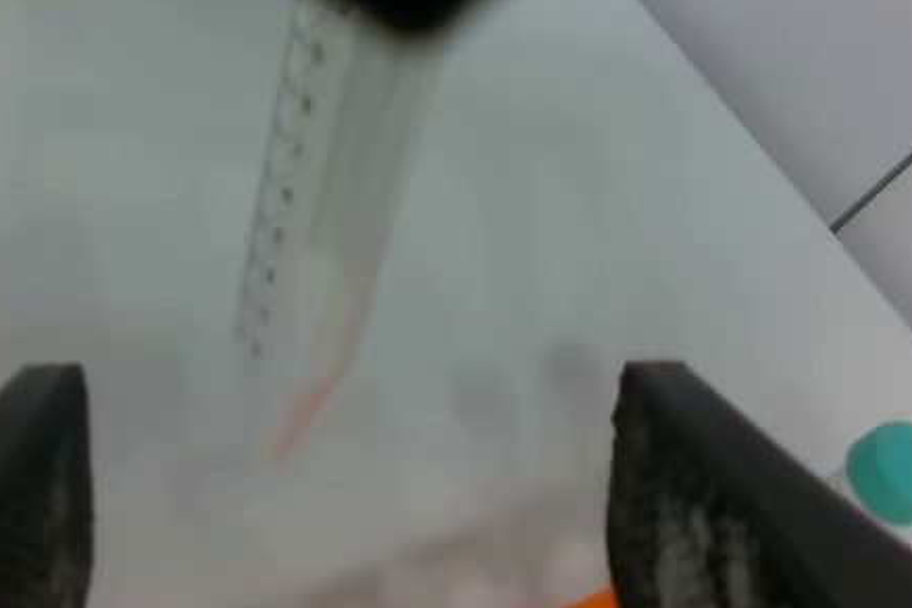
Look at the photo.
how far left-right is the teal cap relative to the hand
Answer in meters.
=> Right 0.126 metres
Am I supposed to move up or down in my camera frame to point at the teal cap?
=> Down
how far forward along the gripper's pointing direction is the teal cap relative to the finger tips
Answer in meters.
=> 0.120 metres
